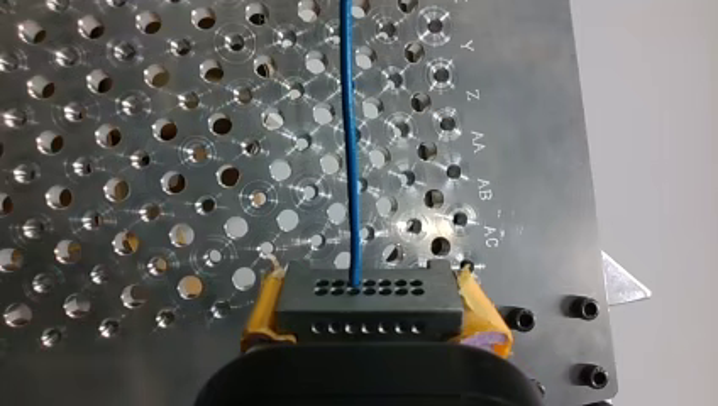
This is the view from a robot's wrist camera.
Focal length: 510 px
From the viewpoint of this photo, the table at pixel [127, 127] is nineteen centimetres away.
From the viewpoint of this photo, the surface at [317, 39] is twenty centimetres away.
From the viewpoint of this photo, the surface at [244, 232] is twenty centimetres away.
From the viewpoint of this photo, the surface at [512, 193] is twenty-two centimetres away.
From the viewpoint of this photo, the surface at [524, 273] is twenty-two centimetres away.
From the viewpoint of this photo, the surface at [363, 337] is eleven centimetres away.
The 3D distance between the surface at [214, 224] and the table at pixel [127, 127] comes to five centimetres.
Measured from the camera, the surface at [105, 303] is nineteen centimetres away.
